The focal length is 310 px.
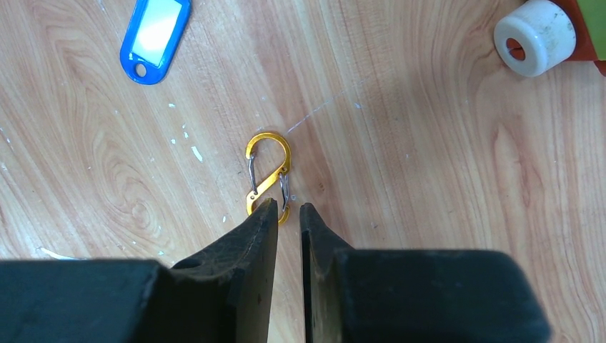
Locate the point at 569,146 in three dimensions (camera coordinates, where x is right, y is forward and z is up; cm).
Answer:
(13.0, 14.6, 1.1)

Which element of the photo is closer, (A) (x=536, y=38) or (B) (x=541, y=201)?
(A) (x=536, y=38)

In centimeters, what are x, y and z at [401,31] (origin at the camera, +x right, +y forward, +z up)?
(4.5, 13.4, 6.1)

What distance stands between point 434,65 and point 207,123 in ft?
0.362

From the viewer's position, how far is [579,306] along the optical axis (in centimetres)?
17.5

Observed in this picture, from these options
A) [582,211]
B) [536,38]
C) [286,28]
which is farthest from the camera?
[582,211]

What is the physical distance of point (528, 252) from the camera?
16.5cm

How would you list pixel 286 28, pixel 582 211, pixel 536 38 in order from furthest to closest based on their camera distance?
pixel 582 211
pixel 286 28
pixel 536 38

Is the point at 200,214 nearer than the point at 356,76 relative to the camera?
No

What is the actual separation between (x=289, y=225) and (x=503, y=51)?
12.9cm

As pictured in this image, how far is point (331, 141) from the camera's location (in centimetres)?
15.1

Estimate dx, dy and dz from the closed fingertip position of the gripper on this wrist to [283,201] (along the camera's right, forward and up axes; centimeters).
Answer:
(-0.3, 1.3, 0.1)

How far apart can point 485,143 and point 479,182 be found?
2.0cm

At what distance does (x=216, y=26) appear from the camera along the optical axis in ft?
0.449

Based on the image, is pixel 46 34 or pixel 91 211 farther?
pixel 91 211

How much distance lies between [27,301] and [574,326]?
253mm

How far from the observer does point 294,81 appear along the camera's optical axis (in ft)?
0.470

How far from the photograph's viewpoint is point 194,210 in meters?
0.167

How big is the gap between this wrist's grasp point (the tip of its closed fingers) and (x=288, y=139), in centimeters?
3.3

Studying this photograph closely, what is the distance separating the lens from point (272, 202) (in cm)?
14.9

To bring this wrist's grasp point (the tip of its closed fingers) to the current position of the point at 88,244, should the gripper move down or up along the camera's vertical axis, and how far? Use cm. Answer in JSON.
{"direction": "down", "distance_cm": 2.5}

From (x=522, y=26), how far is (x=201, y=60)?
0.430 ft

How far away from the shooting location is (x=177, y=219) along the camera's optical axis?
0.169 m

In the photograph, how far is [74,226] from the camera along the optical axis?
17.4 cm

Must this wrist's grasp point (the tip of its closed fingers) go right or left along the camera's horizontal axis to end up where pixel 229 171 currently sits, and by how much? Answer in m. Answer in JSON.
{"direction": "left", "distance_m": 0.030}

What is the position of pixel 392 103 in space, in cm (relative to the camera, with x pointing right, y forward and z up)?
(4.4, 14.4, 3.1)
